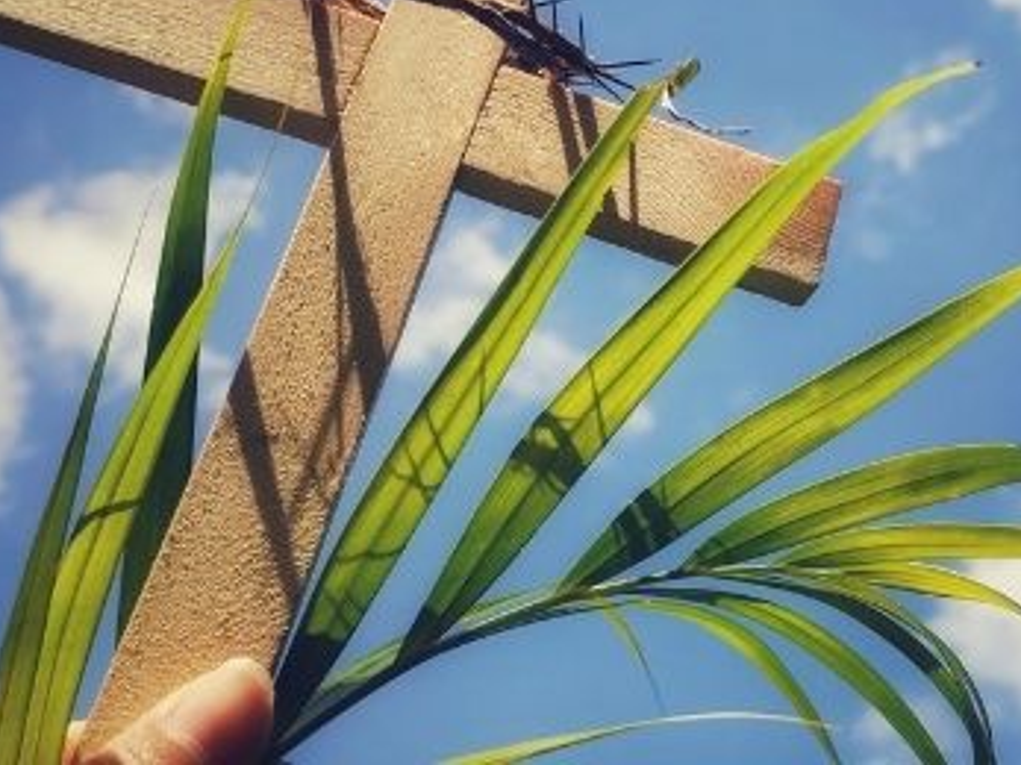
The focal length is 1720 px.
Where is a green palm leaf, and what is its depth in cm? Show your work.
Location: (454, 410)
Edges: (283, 710), (689, 63)
Apparent size = √((689 - 283)² + (710 - 63)²) = 764 px
True size ≈ 12.2 cm
Depth = focal length · true size / apparent size = 1720 · 12.2 / 764 = 27.5 cm
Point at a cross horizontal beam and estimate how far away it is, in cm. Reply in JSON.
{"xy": [289, 89], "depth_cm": 33.3}
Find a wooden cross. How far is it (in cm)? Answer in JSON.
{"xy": [354, 210], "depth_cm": 31.2}
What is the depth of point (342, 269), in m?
0.305
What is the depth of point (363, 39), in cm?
33.9
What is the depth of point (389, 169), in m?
0.319
